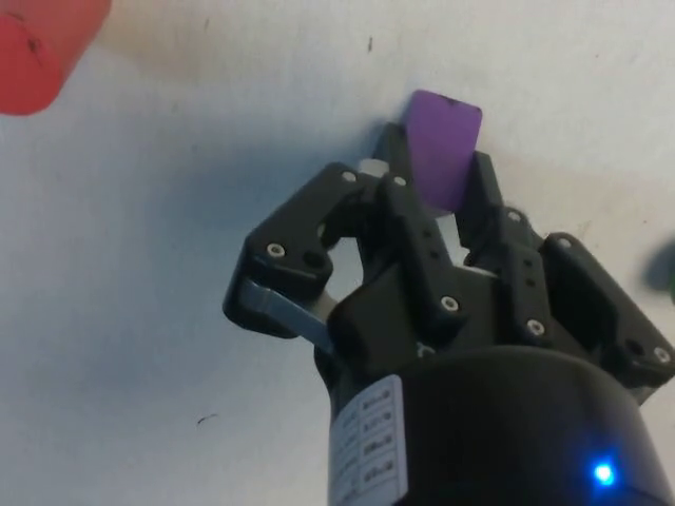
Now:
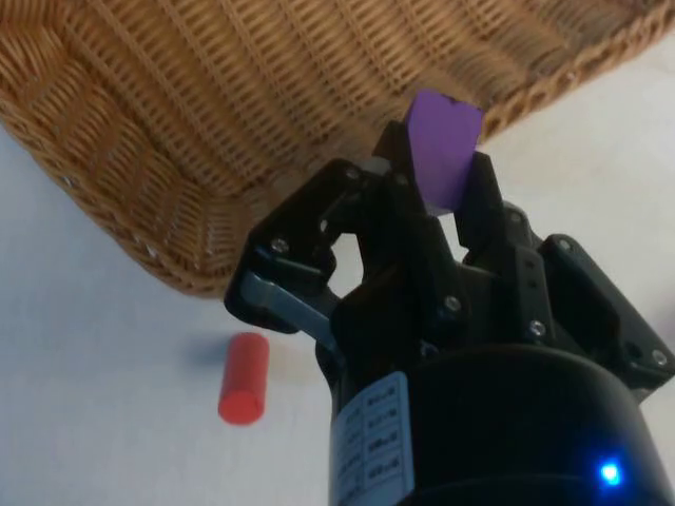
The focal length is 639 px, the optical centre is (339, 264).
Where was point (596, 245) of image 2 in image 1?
out of view
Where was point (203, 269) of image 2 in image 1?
out of view
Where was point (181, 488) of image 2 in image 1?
[26, 296]
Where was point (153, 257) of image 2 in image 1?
out of view
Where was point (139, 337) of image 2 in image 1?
out of view
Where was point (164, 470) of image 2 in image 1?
out of view
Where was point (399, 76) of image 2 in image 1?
out of view
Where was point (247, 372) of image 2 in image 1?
out of view
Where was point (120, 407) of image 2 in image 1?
out of view
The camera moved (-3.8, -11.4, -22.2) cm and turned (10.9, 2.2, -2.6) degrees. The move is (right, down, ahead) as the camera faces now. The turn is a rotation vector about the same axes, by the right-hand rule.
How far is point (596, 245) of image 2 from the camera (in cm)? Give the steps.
Same point in image 1: out of view, so can't triangulate
Estimated depth ≈ 41.8 cm
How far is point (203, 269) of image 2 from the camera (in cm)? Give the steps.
Same point in image 1: out of view, so can't triangulate
Estimated depth ≈ 34.6 cm
